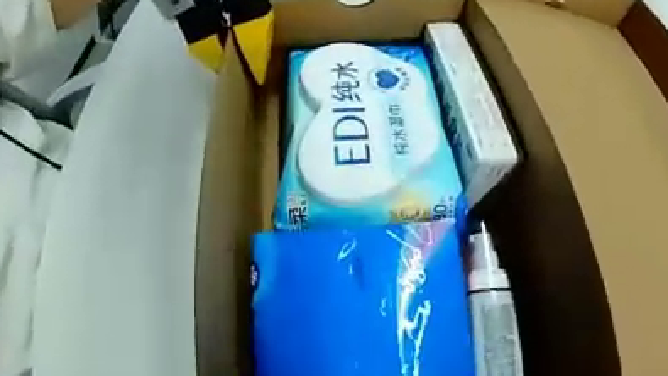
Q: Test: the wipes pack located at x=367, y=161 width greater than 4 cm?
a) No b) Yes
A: b) Yes
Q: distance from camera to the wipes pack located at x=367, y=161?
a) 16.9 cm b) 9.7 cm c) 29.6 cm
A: a) 16.9 cm
